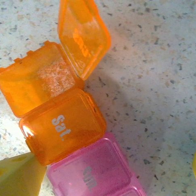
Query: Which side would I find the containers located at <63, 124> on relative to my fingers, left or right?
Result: left
